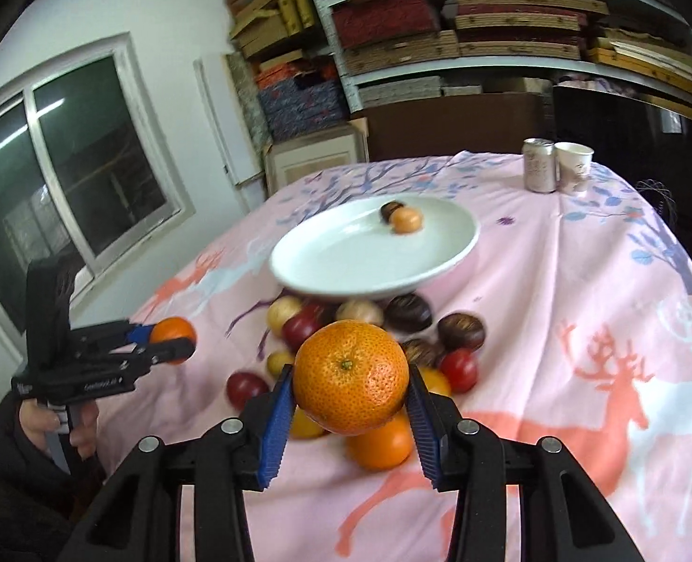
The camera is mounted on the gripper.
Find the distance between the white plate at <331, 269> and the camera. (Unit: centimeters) 35.4 cm
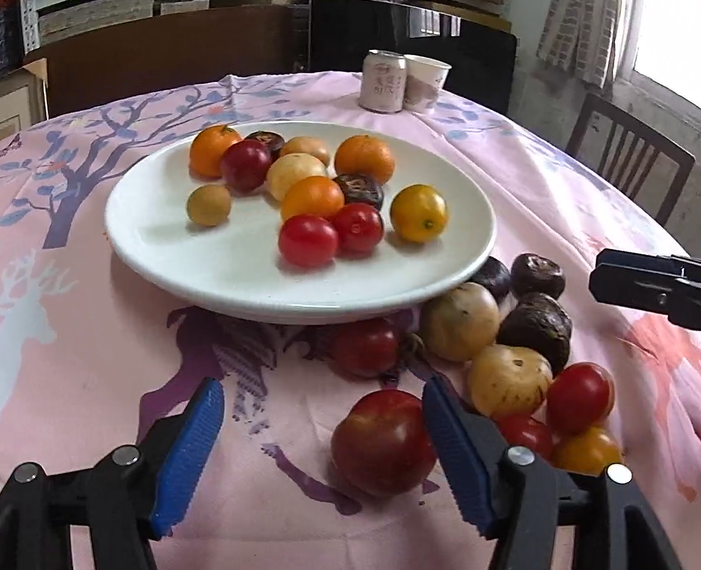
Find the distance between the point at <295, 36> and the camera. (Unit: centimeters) 100.2 cm
